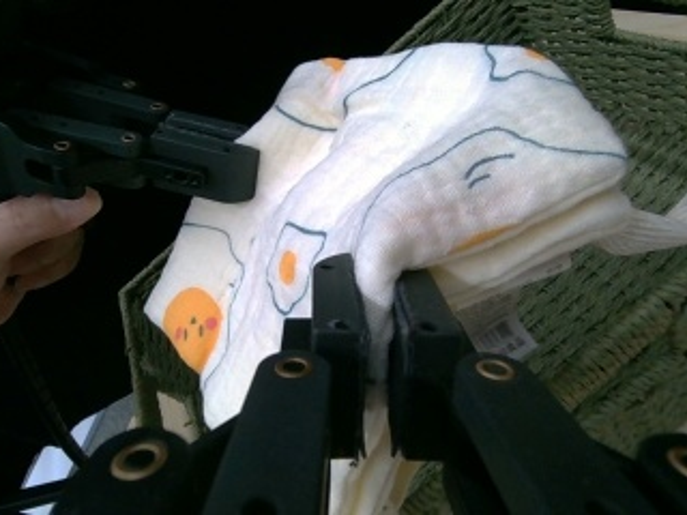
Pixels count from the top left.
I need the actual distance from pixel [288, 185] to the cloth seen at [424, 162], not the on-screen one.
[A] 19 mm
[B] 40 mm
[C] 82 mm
[C] 82 mm
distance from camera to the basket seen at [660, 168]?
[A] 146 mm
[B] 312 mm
[B] 312 mm
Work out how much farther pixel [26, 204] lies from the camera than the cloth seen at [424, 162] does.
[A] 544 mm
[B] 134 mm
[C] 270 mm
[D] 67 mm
[D] 67 mm
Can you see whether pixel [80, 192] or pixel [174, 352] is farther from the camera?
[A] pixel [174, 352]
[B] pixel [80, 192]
[A] pixel [174, 352]
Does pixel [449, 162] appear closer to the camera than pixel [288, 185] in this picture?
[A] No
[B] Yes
[B] Yes
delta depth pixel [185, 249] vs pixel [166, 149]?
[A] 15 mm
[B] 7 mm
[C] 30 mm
[C] 30 mm
